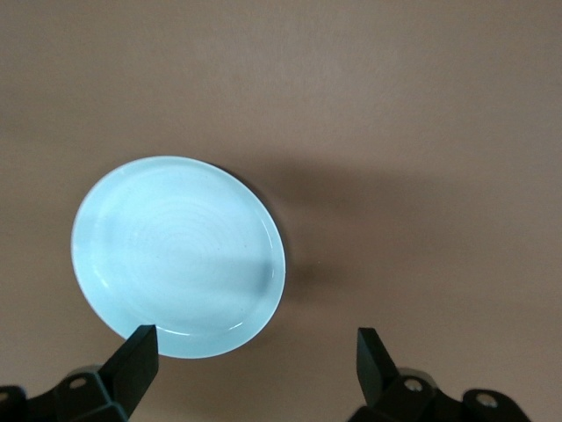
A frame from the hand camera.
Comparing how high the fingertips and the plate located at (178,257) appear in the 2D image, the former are lower.
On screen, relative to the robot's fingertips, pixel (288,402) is lower.
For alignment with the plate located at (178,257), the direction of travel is left.
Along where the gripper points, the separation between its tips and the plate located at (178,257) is 14.3 cm.
